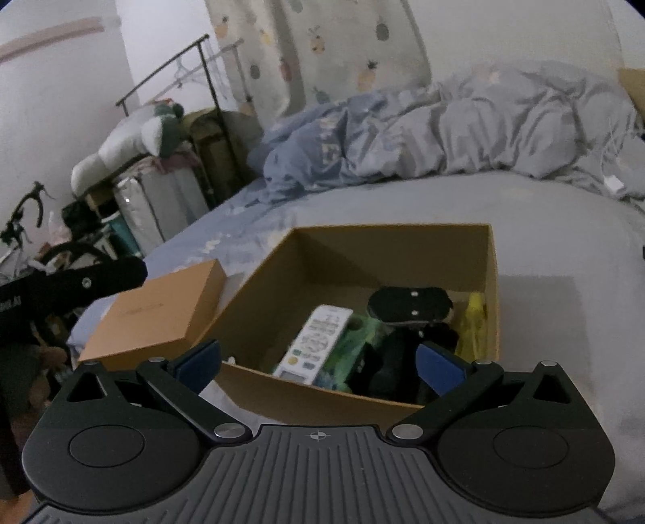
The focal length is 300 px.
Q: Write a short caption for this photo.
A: A black gripper faces an open cardboard box of household items on an unmade bed.
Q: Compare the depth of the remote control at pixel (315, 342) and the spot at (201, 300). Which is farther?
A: spot at (201, 300)
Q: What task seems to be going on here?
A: Small items seem to be getting packed into or taken out of an open box on a bed.
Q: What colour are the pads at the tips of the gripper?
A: Dark blue
